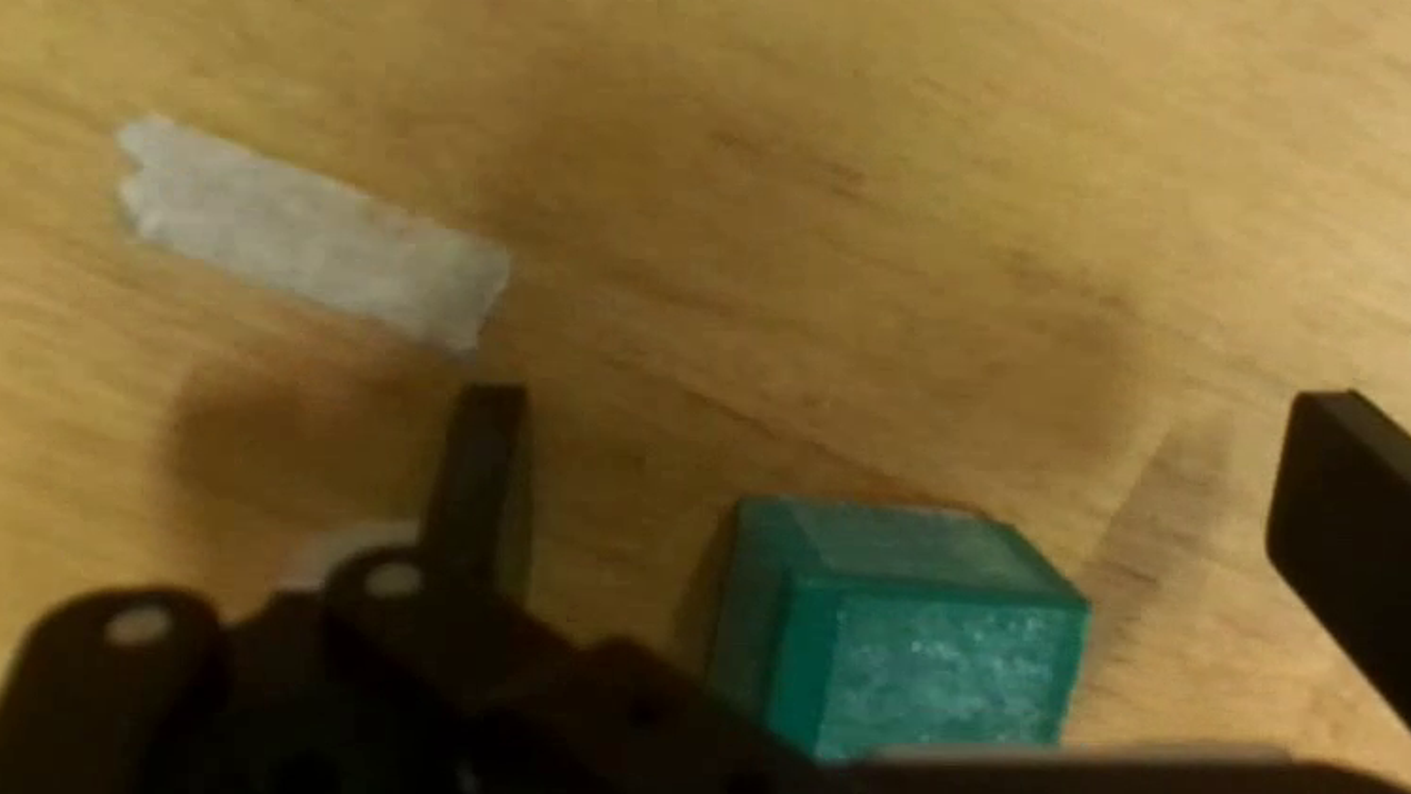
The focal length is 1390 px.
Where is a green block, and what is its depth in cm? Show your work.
Location: (922, 626)
Edges: (712, 619), (1082, 655)
Size in pixels = sqrt((1082 - 712)**2 + (655 - 619)**2) = 372 px
Real size ~ 4.3 cm
Distance from the camera = focal length * real size / size in pixels = 1390 * 4.3 / 372 = 16.1 cm
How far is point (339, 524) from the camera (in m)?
0.16
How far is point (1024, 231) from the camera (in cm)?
16.6
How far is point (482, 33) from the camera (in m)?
0.15
